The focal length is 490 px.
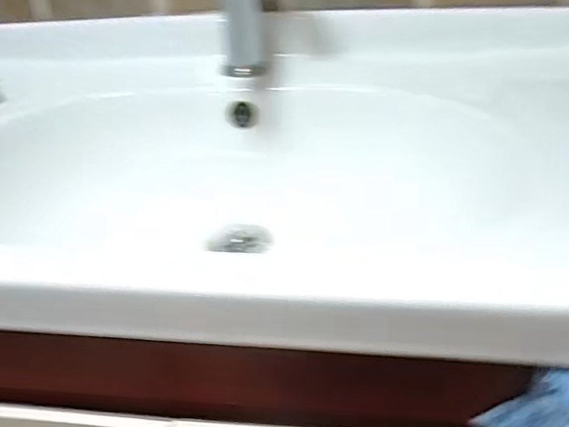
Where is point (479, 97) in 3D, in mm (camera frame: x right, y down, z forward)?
(178, -103, 476)

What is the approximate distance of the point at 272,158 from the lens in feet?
1.77

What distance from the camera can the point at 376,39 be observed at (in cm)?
52.8

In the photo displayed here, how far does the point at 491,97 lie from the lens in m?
0.47

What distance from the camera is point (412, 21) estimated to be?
0.53 metres

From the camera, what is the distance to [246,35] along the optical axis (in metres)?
0.54

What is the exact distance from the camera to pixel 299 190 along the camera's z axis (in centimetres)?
53.2

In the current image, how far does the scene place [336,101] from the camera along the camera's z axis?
517 mm

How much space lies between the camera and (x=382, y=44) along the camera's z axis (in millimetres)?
530

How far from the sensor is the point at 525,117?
44.6 centimetres
